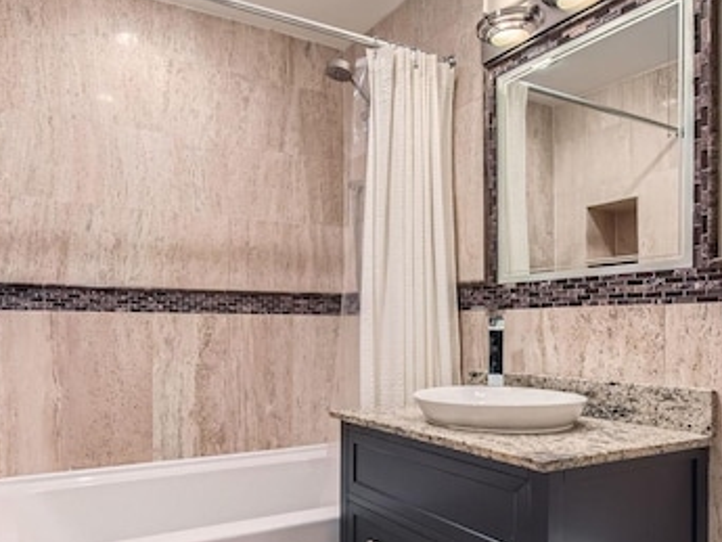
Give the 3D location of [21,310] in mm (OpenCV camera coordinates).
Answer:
(-1270, 151, 2043)

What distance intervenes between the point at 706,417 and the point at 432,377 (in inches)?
32.6

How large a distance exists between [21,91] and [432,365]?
182 cm

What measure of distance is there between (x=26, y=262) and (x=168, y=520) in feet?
3.76

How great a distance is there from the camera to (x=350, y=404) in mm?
2124

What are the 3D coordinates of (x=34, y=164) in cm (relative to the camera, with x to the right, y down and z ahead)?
(-124, -40, 212)

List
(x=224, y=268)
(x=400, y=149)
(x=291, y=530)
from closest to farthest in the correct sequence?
(x=291, y=530) < (x=400, y=149) < (x=224, y=268)

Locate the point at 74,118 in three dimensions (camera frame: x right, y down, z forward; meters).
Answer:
(-1.12, -0.59, 2.20)

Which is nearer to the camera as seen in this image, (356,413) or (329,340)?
(356,413)

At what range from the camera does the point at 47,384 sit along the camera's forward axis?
81.3 inches

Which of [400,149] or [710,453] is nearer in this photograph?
[710,453]

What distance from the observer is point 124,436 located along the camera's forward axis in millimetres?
2192

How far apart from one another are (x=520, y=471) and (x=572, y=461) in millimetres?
101

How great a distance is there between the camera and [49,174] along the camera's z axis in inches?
84.2

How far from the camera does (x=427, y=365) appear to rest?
78.6 inches

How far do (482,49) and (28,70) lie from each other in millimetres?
1677

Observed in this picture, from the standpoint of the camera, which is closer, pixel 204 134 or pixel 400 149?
pixel 400 149

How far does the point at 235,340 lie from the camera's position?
2.48m

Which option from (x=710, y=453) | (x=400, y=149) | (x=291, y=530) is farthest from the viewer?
(x=400, y=149)

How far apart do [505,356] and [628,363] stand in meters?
0.43

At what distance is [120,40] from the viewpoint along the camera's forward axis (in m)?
2.32

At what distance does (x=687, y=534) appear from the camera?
136 centimetres

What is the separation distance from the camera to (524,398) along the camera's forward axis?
1.58 m
